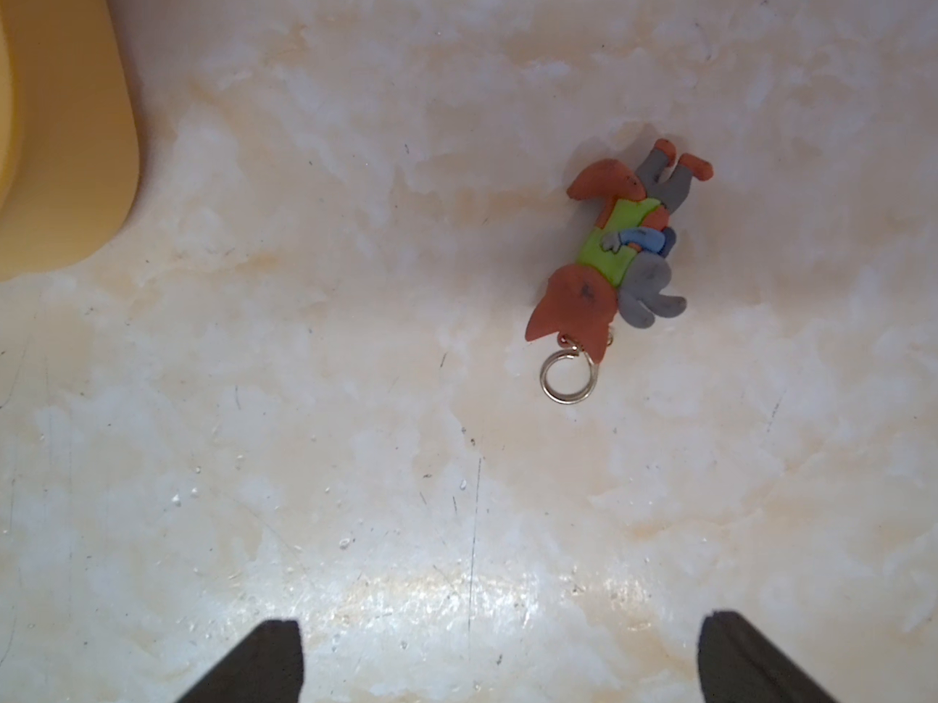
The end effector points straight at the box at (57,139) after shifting 122 millimeters left and 83 millimeters up.
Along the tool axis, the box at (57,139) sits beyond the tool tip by 85 millimeters.
